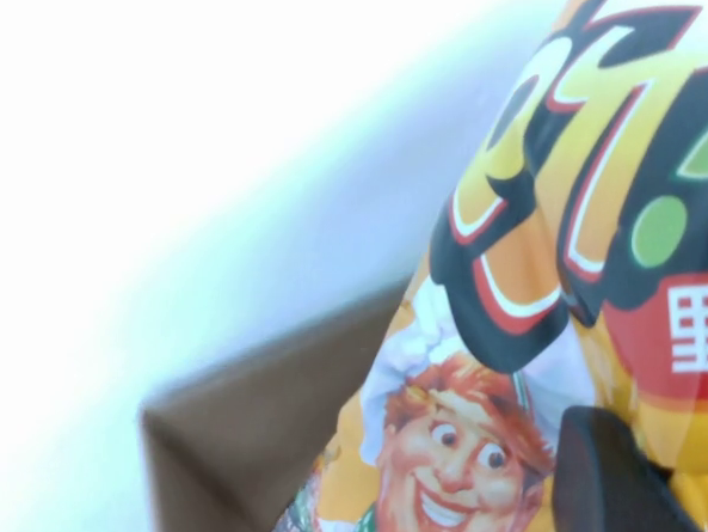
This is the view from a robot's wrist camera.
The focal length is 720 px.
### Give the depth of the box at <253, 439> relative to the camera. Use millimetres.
340 millimetres

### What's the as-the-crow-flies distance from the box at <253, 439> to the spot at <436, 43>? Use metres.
0.197 metres

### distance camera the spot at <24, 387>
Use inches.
11.5 inches

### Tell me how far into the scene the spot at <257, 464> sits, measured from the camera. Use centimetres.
35.5 centimetres

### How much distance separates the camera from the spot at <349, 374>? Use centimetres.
33.4 centimetres

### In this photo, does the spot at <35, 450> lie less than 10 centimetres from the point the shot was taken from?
nope

